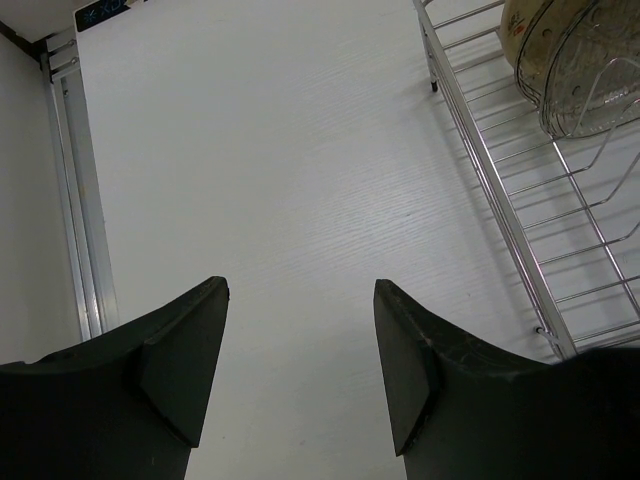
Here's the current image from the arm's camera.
Pixel (304, 421) sits 340 mm from the camera.
The Euclidean distance from pixel (315, 168) to pixel (323, 365) measures 184 mm.
From where the picture was taken, pixel (440, 33) is about 382 mm away.
Between pixel (428, 223) and pixel (224, 97), the one closer to the camera is pixel (428, 223).
By my estimate, pixel (315, 168) is 383 mm from the camera.
From where the picture was taken, pixel (610, 83) is about 297 mm away.
